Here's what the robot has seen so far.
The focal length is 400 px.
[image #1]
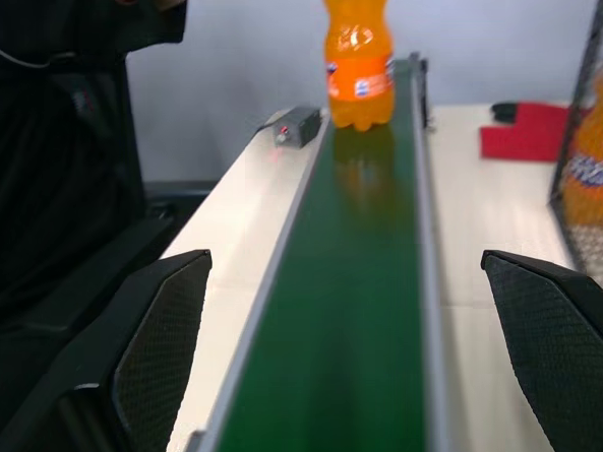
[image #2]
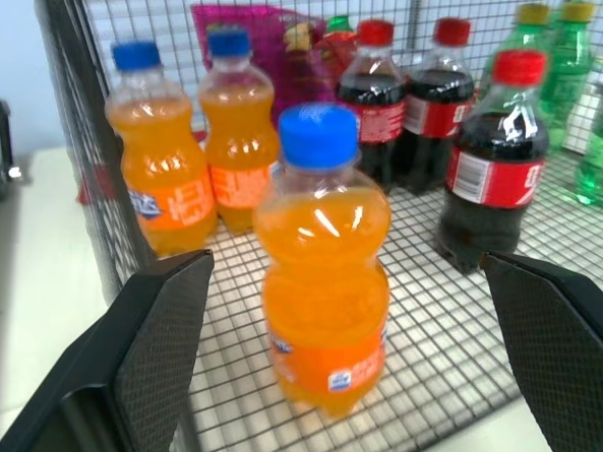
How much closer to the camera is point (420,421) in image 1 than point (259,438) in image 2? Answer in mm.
71
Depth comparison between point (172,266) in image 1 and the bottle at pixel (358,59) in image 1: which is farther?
bottle at pixel (358,59) in image 1
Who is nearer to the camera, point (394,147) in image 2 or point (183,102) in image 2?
point (183,102) in image 2
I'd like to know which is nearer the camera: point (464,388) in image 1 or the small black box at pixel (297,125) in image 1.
point (464,388) in image 1
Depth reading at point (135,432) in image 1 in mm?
61
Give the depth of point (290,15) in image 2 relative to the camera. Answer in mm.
413
